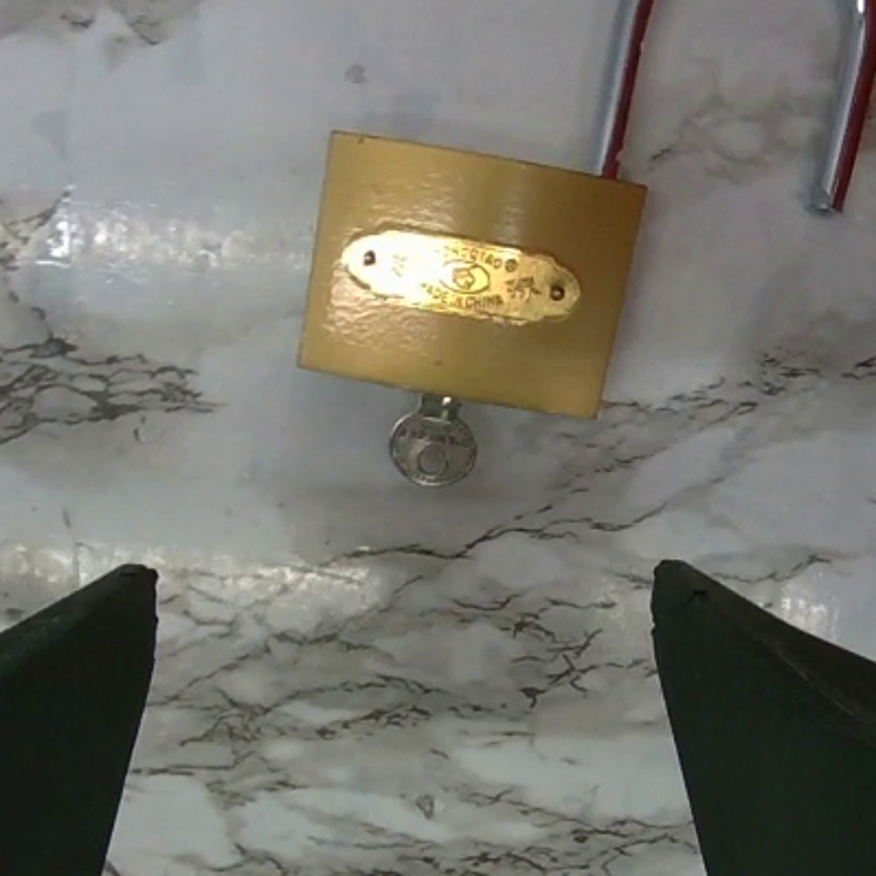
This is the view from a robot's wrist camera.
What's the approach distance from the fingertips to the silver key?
6 centimetres
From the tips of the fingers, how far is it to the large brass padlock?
7 centimetres
